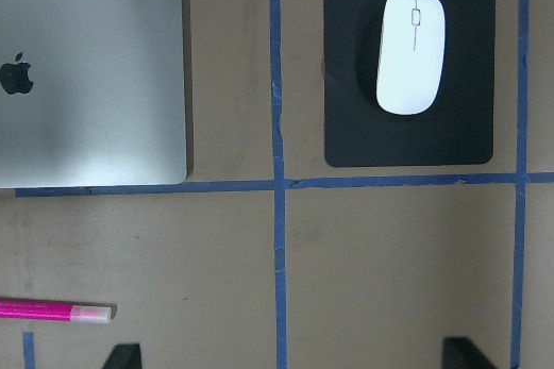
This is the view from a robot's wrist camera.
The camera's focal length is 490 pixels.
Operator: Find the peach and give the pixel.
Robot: peach not visible
Operator: Do you have the mouse in sight?
Robot: yes
